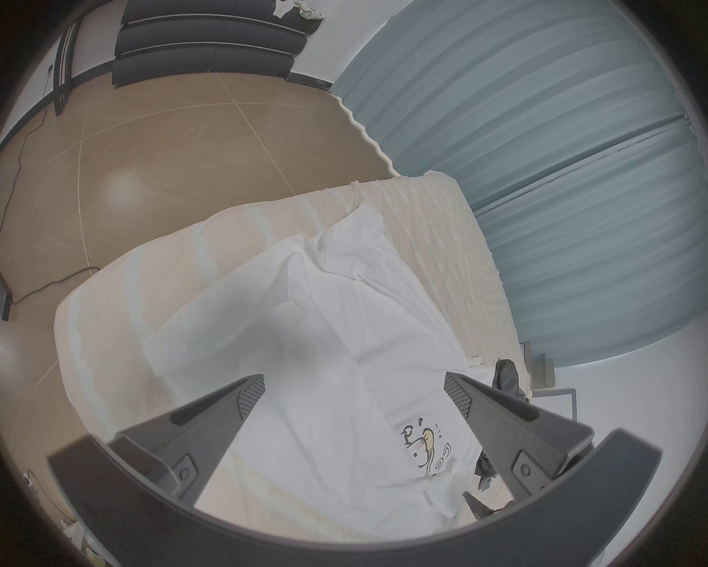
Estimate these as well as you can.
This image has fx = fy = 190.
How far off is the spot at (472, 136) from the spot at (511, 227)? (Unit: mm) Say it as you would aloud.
Six hundred seventy-three millimetres.
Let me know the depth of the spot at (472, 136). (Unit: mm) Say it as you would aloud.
Nine hundred forty-eight millimetres.
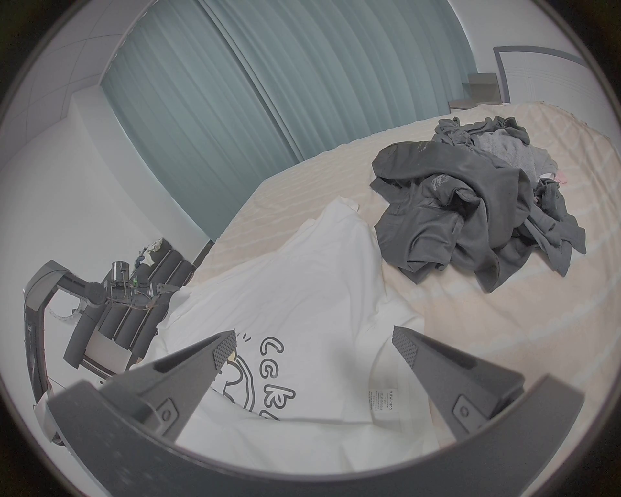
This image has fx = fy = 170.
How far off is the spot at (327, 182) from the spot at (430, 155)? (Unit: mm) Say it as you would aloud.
Four hundred three millimetres.
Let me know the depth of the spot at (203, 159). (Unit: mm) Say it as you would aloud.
One thousand three hundred seventy millimetres.
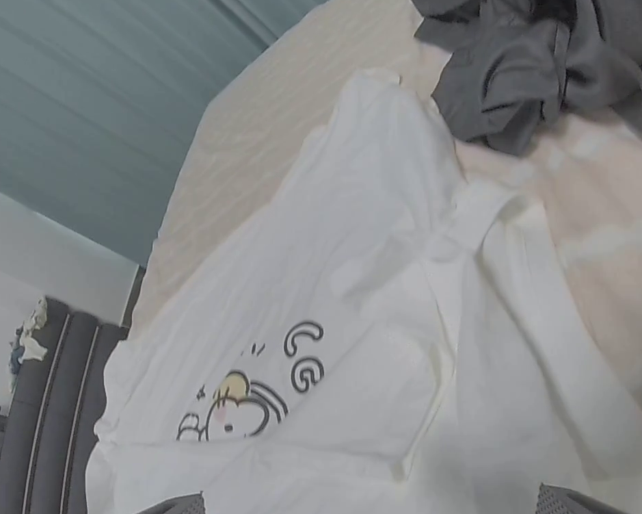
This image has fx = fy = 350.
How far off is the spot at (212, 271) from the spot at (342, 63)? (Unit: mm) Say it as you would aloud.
Three hundred ninety-eight millimetres.
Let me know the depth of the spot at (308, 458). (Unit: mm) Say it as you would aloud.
Two hundred seven millimetres.
